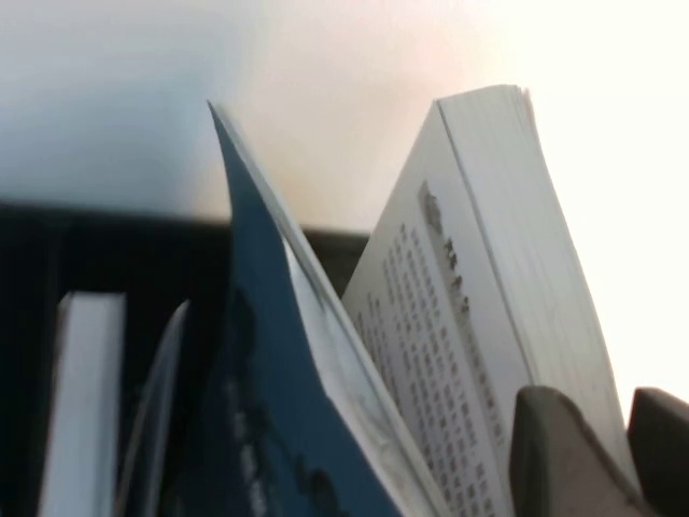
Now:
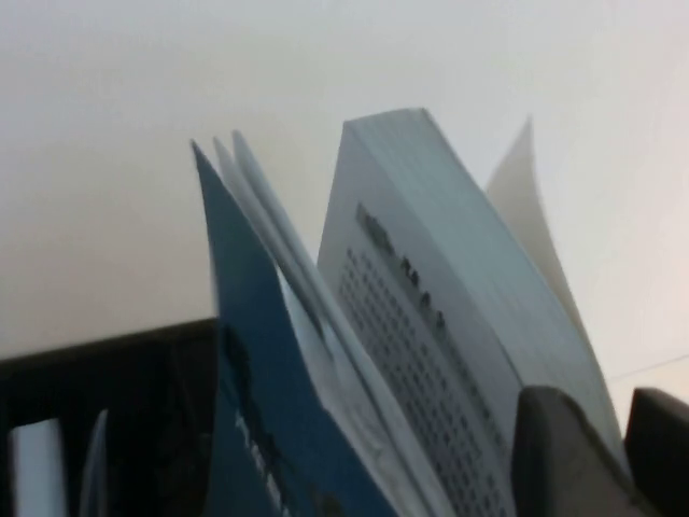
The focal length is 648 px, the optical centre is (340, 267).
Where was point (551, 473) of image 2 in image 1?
on the gripper
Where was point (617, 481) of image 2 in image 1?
on the gripper
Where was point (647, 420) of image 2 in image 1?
on the gripper
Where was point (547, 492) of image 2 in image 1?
on the gripper
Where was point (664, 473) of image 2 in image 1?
on the gripper
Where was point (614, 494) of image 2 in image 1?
on the gripper
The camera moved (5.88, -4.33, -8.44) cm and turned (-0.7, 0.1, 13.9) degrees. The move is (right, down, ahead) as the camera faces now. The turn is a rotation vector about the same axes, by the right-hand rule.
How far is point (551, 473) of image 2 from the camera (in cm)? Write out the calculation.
Same point in image 1: it moves with the camera, so can't triangulate
Estimated depth ≈ 8.2 cm
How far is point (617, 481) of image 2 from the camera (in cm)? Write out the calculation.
Same point in image 1: it moves with the camera, so can't triangulate
Estimated depth ≈ 8.0 cm
